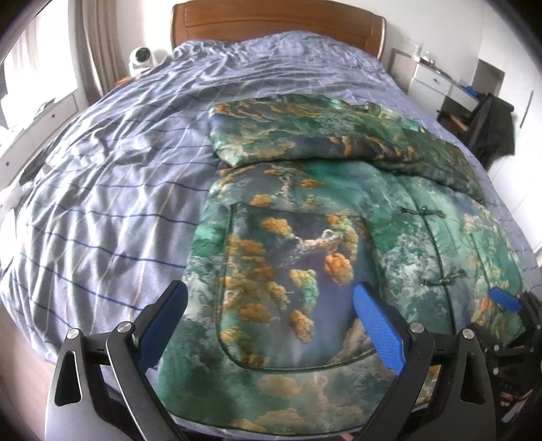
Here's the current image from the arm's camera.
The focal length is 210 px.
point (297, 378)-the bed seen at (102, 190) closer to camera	point (297, 378)
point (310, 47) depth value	100.4cm
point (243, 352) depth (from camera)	13.0cm
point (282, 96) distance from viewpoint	38.9cm
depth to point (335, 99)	41.9cm
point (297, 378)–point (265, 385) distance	2.5cm
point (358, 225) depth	19.8cm
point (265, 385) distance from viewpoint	12.0cm
